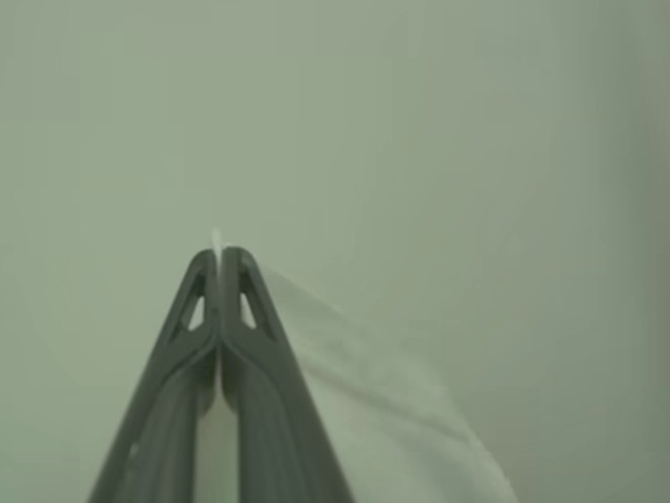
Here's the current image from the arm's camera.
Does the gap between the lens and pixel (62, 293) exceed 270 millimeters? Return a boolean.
False
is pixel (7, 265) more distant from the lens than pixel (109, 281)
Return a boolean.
False
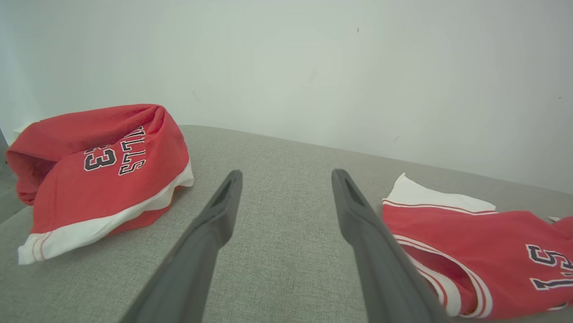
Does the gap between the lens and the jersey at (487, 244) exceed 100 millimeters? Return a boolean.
True
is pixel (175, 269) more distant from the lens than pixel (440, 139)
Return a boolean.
False
